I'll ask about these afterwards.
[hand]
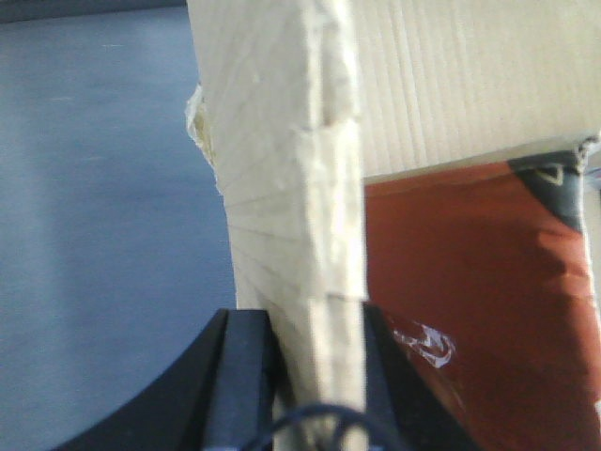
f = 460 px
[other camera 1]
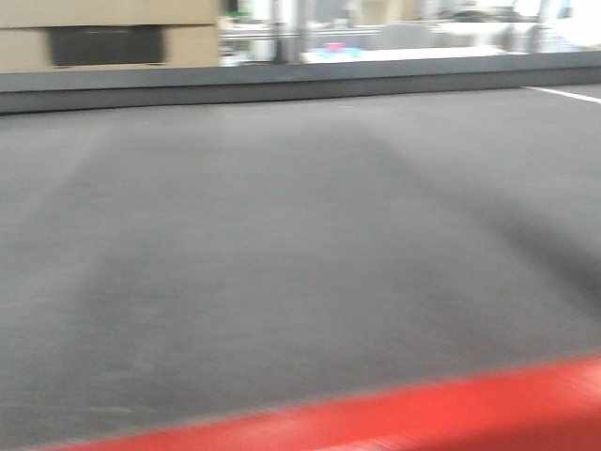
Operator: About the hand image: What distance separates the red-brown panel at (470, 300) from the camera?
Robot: 172 millimetres
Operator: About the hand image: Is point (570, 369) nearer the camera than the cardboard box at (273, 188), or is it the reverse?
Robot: the cardboard box at (273, 188)
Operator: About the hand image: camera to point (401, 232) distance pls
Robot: 189 millimetres
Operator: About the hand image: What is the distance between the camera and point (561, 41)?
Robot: 303 millimetres
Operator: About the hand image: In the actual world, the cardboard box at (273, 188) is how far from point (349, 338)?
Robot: 39 millimetres
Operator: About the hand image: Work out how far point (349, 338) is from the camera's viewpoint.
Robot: 79 millimetres
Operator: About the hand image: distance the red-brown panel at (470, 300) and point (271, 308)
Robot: 96 millimetres
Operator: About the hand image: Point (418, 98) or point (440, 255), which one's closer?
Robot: point (440, 255)
